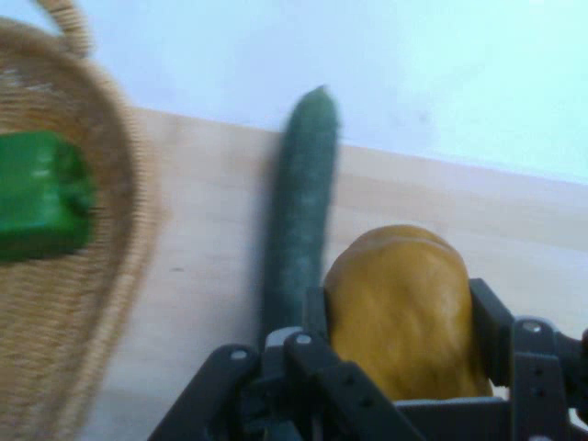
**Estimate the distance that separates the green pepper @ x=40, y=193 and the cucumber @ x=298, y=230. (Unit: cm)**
14.7cm

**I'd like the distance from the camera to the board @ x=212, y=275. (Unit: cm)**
36.8cm

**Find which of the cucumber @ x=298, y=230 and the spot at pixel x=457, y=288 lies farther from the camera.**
The cucumber @ x=298, y=230

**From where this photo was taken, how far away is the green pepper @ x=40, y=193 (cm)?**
30.5cm

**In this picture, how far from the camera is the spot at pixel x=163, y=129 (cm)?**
39.9cm

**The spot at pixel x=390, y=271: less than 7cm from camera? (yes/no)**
No

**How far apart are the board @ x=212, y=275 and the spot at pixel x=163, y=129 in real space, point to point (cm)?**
11.4cm

